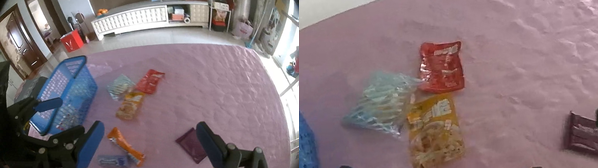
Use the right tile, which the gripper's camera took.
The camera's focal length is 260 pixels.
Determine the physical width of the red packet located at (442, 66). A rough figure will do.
6 centimetres
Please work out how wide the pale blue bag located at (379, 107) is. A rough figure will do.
6 centimetres
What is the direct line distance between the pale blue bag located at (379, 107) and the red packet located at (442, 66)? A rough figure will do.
11 centimetres
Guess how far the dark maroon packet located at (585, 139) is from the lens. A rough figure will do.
28 centimetres
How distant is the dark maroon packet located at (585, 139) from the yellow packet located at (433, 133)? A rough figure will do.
19 centimetres
